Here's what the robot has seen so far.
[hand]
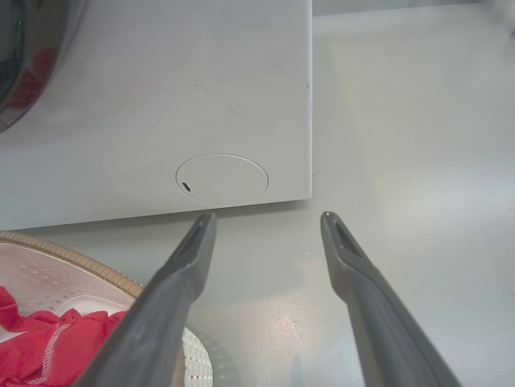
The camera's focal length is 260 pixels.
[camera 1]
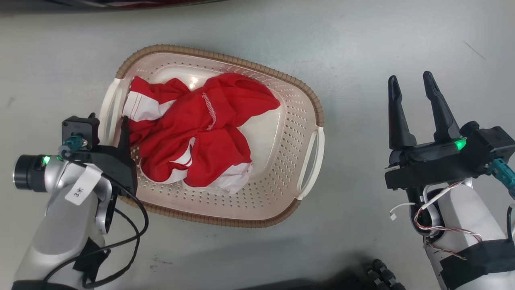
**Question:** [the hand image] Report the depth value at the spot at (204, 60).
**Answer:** Roughly 213 mm

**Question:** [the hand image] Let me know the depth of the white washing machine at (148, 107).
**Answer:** Roughly 246 mm

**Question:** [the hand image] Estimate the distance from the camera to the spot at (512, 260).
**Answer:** Roughly 280 mm

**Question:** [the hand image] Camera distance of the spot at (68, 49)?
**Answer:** Roughly 204 mm

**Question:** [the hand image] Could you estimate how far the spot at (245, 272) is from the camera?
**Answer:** Roughly 348 mm

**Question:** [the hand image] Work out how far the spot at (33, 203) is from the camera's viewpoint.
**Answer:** Roughly 357 mm

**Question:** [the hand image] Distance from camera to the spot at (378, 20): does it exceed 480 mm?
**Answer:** Yes

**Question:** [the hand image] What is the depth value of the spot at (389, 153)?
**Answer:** Roughly 417 mm

